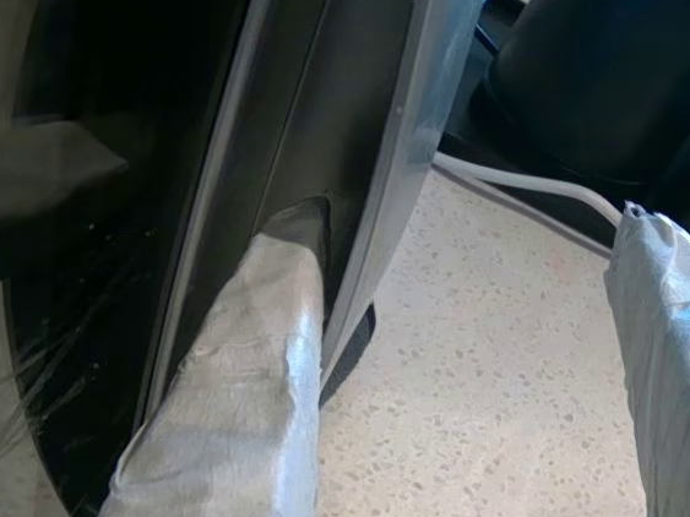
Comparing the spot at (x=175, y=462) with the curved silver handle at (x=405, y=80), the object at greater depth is the curved silver handle at (x=405, y=80).
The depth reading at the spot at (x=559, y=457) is 34.7 centimetres.
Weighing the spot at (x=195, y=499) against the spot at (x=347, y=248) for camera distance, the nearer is the spot at (x=195, y=499).
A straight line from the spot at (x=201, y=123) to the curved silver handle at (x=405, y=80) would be 4.1 centimetres long.
